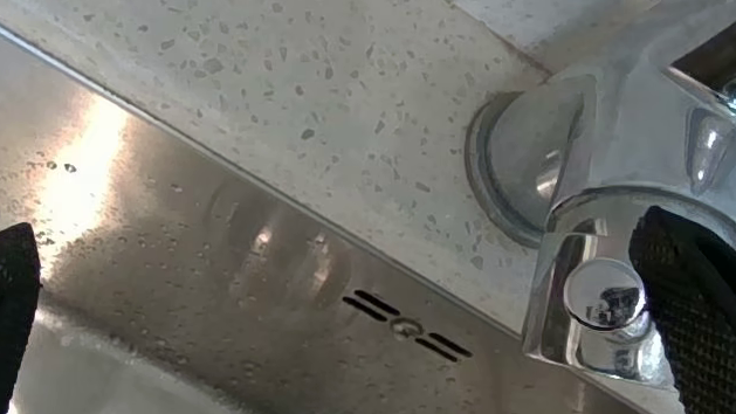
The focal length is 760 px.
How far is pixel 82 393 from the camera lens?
34.7 cm

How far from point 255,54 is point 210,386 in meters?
0.201

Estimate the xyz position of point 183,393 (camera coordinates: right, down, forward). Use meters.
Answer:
(-0.093, 0.094, 0.370)

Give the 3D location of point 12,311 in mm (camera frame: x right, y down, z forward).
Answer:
(-49, 14, 98)

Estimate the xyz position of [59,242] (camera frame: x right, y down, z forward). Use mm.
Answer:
(-125, 14, 296)

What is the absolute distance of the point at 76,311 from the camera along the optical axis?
34.9 centimetres

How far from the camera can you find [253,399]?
0.368m

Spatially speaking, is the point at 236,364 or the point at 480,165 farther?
the point at 236,364

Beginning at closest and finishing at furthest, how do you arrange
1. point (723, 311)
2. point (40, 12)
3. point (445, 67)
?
1. point (723, 311)
2. point (40, 12)
3. point (445, 67)

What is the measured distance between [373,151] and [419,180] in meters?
0.018

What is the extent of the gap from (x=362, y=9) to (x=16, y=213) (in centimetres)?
15.4

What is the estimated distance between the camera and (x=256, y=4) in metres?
0.241

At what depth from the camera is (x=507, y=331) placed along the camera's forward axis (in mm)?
250

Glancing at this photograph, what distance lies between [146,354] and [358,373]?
0.389ft

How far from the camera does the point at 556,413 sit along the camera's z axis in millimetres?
289

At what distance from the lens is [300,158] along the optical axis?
228 mm

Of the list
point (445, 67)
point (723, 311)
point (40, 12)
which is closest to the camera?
point (723, 311)

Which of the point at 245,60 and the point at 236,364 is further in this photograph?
the point at 236,364

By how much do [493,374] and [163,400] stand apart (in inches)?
6.86

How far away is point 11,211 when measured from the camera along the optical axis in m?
0.287

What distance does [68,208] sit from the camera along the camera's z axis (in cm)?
27.1

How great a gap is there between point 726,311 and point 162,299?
0.251 meters
